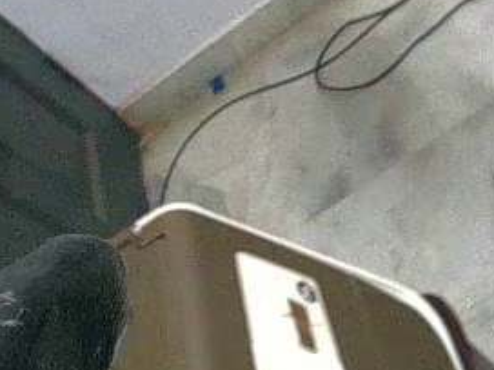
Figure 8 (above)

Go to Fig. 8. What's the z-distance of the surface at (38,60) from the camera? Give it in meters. About 1.41 meters
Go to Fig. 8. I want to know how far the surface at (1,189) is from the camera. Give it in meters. About 1.10 meters
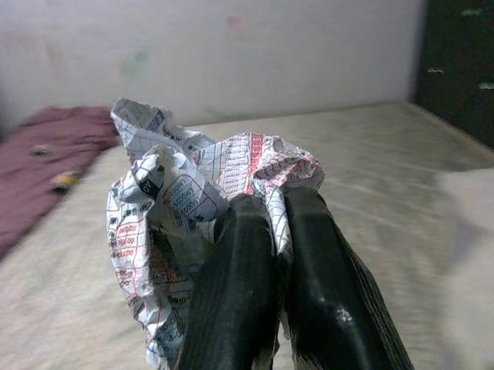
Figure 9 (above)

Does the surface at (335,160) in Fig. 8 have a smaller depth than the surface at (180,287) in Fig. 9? Nope
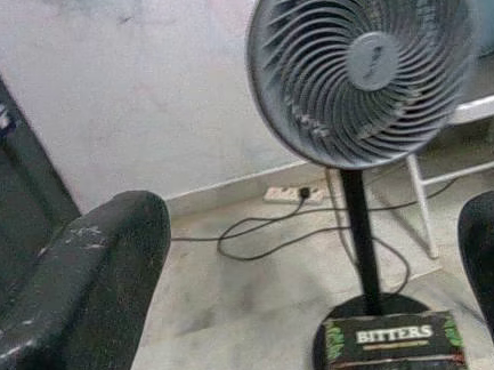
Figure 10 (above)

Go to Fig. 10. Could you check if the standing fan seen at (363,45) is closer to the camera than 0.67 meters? Yep
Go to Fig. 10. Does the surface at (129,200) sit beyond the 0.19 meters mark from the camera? Nope
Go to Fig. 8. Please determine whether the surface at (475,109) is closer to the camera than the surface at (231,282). Nope
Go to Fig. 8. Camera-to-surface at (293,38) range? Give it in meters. About 1.47 meters
